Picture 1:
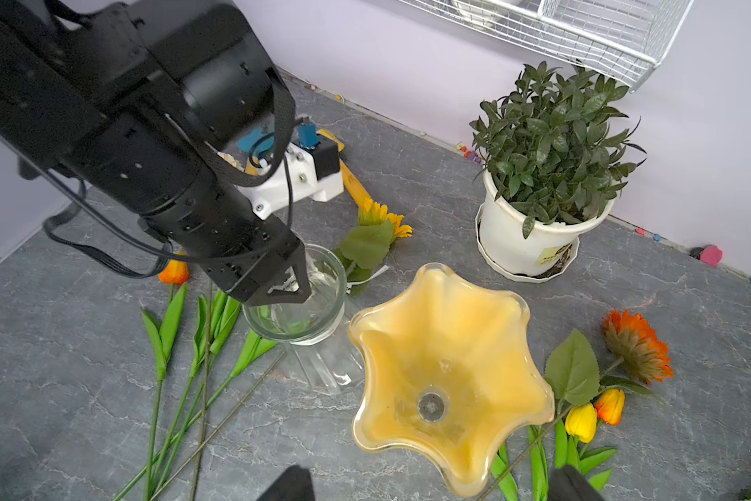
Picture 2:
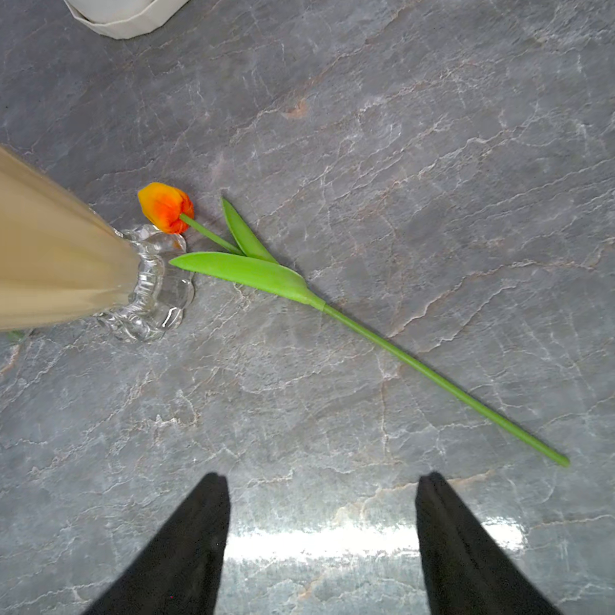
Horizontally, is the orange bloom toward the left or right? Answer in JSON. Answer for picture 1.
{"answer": "right"}
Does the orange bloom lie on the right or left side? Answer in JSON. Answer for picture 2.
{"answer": "left"}
